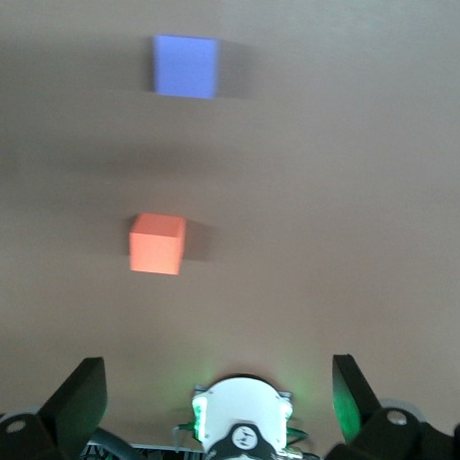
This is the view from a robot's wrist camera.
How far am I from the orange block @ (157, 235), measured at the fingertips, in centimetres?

36.6

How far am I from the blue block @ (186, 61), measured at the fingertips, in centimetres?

33.7

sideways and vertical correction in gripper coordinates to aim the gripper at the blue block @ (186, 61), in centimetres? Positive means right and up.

[-4.9, 20.0]

